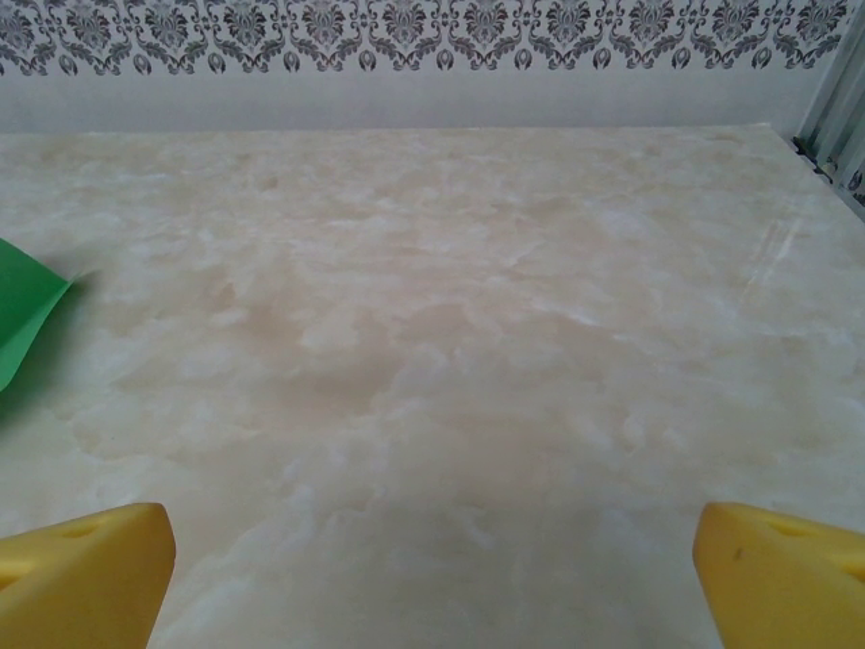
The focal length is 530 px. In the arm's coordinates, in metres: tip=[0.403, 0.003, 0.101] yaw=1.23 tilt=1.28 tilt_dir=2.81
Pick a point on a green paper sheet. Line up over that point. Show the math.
Green paper sheet: pixel (31, 290)
Where the gripper would land: below the image
Offset right in the image ≈ -0.206 m
Offset up in the image ≈ 0.167 m
Image right, in the arm's axes = (cos(yaw), sin(yaw)) = (cos(1.23), sin(1.23)) = (0.334, 0.942)
Image up, in the arm's axes = (-sin(yaw), cos(yaw)) = (-0.942, 0.334)
Move = offset right × image right + offset up × image up = -0.206 × (0.334, 0.942) + 0.167 × (-0.942, 0.334) = (-0.226, -0.138) m
Goal = tip + move = (0.403, 0.003) + (-0.226, -0.138) = (0.177, -0.135) m
Length of the move = √((-0.226)² + (-0.138)²) = 0.265 m
Lined up to begin with (within 0.02 m)? 0.265 ≥ 0.02, so no
